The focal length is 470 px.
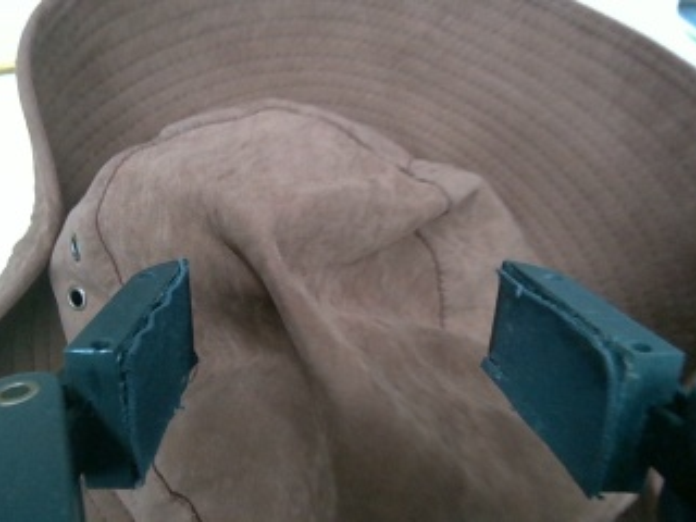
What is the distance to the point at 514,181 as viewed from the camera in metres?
0.236

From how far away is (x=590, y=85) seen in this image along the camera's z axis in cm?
22.0

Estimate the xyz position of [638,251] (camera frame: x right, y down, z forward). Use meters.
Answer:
(0.121, -0.004, 0.210)

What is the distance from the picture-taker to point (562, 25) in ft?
0.719

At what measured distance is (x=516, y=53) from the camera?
23.0 cm

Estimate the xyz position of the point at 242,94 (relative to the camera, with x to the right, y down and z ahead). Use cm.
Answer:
(-5.4, -8.4, 23.4)

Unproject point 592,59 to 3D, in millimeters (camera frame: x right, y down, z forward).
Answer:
(106, -88, 217)

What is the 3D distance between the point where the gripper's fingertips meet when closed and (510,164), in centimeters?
15.7

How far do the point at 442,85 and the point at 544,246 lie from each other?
0.094 meters

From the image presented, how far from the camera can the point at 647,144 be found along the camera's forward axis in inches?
8.27

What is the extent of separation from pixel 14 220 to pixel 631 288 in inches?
11.19

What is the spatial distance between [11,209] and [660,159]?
0.968 feet

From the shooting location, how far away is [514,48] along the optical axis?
230mm

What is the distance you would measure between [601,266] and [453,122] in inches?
3.77

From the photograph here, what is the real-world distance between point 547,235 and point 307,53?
148 mm

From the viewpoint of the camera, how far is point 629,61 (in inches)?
8.25

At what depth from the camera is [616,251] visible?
0.215 m

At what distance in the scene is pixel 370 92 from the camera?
248 millimetres

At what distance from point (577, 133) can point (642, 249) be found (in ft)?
0.190
